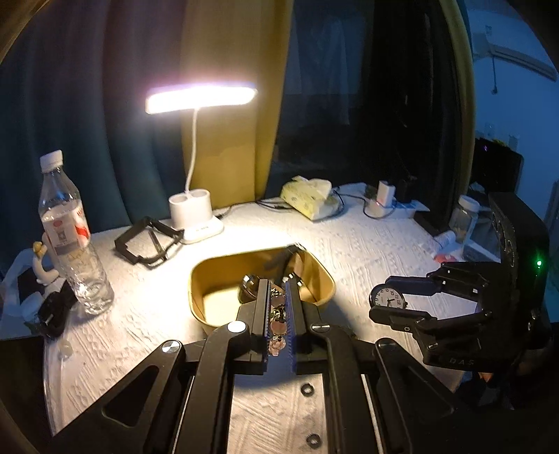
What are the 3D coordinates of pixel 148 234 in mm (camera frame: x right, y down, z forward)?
(-279, 14, 409)

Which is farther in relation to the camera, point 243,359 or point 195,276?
point 195,276

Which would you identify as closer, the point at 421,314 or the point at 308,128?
the point at 421,314

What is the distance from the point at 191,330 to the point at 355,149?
0.772m

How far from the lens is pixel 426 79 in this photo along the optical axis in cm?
66.0

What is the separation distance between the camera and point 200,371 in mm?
51

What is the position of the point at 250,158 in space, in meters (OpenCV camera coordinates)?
(-0.062, -0.165, 0.491)

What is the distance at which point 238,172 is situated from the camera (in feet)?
1.634

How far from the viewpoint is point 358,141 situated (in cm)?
74.5

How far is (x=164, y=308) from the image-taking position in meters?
0.250

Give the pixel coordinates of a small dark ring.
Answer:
(306, 388)

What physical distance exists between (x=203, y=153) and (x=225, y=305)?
1.089ft

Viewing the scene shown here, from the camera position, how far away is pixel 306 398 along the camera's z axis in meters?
0.163

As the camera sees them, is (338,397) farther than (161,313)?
No

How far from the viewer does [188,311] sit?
0.254 meters

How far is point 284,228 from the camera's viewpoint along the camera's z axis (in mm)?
460

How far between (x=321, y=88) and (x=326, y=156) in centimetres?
25.4

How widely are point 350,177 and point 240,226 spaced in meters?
0.485
